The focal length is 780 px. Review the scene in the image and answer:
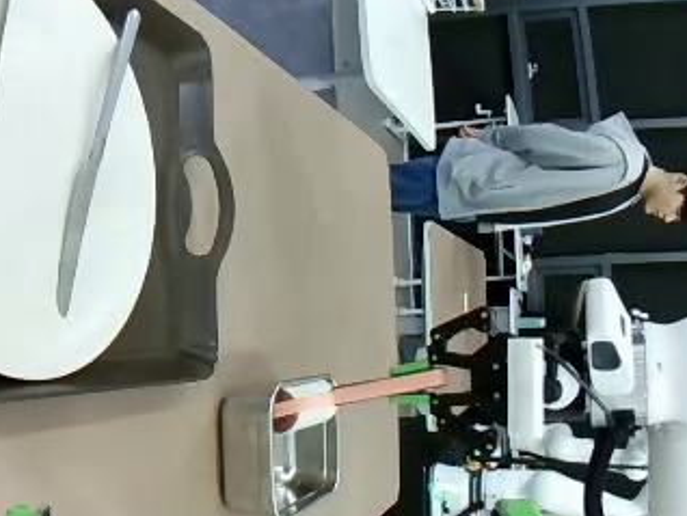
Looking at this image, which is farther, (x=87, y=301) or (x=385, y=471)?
(x=385, y=471)

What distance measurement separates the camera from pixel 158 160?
59.7 centimetres

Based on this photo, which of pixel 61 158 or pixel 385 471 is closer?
pixel 61 158

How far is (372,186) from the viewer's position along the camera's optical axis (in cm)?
121.3

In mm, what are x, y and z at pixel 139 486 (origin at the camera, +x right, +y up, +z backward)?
(-150, -169, -551)

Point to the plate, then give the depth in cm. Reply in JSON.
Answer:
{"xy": [39, 35], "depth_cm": 44.5}

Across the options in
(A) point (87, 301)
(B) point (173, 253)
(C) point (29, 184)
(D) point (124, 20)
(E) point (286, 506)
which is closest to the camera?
(C) point (29, 184)

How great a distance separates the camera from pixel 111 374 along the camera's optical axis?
1.684 feet

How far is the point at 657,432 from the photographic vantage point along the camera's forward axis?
638 mm

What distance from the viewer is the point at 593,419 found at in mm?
623

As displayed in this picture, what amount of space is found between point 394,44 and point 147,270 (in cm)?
104.1

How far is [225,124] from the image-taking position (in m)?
0.733

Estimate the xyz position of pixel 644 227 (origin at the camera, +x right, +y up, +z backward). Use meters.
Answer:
(1.681, 0.182, -4.171)

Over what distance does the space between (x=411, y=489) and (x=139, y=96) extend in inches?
71.75

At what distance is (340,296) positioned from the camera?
1028mm

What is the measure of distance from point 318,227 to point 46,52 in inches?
21.53

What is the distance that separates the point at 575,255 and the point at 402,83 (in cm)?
300.1

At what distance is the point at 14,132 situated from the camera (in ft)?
1.399
